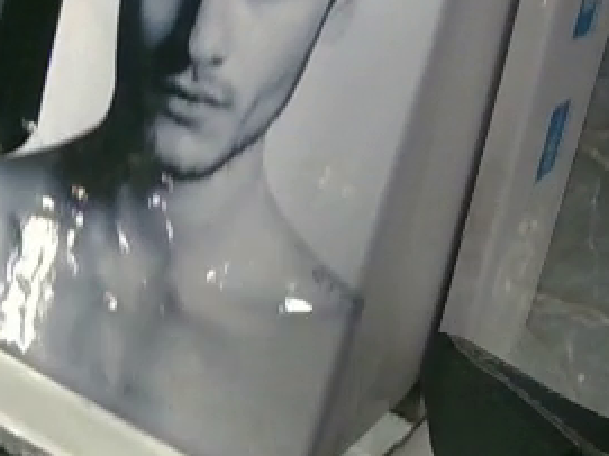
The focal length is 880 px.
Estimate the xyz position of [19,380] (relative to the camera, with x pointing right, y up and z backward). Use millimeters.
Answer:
(-59, -32, -177)

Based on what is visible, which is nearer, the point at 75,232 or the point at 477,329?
the point at 75,232

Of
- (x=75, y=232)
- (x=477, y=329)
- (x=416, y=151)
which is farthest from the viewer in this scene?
(x=477, y=329)

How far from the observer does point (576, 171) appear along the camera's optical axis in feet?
0.72

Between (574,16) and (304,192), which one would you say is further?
(574,16)

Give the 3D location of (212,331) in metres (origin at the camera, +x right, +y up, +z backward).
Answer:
(-0.016, -0.018, -0.149)

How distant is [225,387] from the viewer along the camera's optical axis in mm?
148

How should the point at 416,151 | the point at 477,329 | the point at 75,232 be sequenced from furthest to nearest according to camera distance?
the point at 477,329 → the point at 75,232 → the point at 416,151

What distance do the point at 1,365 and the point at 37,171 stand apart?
4.2cm

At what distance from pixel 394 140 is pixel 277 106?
0.02m

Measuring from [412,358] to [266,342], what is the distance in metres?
0.03

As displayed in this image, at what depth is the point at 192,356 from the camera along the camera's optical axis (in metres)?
0.15

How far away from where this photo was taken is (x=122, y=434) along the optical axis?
0.16 metres

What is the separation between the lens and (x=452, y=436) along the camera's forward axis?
0.452 ft

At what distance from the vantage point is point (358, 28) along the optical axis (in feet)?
0.45

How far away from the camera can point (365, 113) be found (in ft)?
0.45

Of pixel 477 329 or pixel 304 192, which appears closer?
pixel 304 192

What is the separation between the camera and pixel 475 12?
5.59 inches

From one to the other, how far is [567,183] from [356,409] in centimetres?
10.0

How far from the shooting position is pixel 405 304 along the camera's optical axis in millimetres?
153

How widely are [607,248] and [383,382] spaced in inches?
3.59

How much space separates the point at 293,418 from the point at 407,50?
0.06 metres

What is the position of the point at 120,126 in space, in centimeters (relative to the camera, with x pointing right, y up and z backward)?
(-3.3, 1.8, -15.7)
